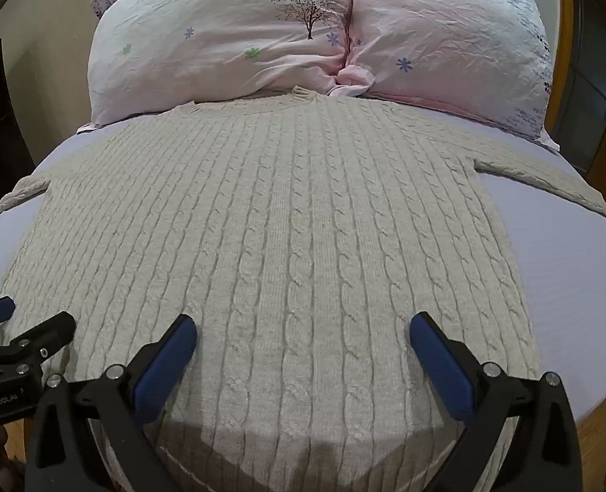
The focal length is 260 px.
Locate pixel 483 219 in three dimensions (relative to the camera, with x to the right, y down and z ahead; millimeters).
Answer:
(127, -19, 148)

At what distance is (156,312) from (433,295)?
137 millimetres

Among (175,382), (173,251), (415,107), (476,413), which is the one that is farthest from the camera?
(415,107)

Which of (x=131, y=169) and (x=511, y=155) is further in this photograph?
(x=511, y=155)

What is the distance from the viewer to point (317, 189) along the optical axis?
17.1 centimetres

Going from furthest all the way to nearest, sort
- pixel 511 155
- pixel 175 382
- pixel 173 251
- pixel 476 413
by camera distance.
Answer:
pixel 511 155, pixel 173 251, pixel 175 382, pixel 476 413

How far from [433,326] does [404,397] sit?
3.1 centimetres

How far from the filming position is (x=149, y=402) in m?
0.057

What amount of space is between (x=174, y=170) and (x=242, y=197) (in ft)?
0.284

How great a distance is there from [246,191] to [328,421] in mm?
147

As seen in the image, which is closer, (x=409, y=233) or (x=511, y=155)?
(x=409, y=233)

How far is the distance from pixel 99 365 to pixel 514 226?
29.3 centimetres

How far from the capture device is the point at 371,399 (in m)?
0.084

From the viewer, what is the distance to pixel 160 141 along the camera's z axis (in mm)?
250

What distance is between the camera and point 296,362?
9.6 cm

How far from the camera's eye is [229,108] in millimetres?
308

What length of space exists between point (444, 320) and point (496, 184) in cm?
18.7

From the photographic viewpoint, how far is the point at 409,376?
0.089 m

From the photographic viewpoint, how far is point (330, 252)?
13.4 centimetres

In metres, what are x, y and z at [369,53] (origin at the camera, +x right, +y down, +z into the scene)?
(0.103, -0.299, 0.305)

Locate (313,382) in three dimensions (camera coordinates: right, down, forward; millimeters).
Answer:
(4, 53, 90)

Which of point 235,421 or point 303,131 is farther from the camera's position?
point 303,131

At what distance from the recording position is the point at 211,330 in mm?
105
